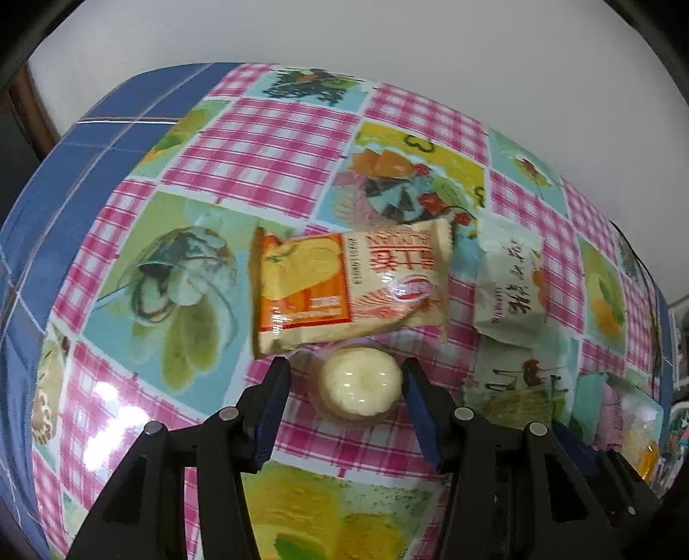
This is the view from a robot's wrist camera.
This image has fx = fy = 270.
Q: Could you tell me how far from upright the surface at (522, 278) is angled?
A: about 87 deg
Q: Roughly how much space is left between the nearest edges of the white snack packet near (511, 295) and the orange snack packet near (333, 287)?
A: about 2.7 cm
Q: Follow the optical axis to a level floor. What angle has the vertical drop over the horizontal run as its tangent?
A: about 68 deg
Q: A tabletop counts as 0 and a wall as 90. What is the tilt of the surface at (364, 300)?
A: about 15 deg
